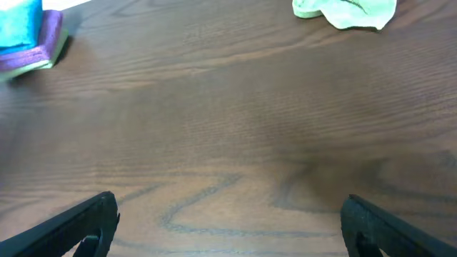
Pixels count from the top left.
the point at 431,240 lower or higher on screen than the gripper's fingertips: lower
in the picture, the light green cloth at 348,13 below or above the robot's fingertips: above
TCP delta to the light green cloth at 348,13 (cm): right 16.9; up 8.3; forward 28.9
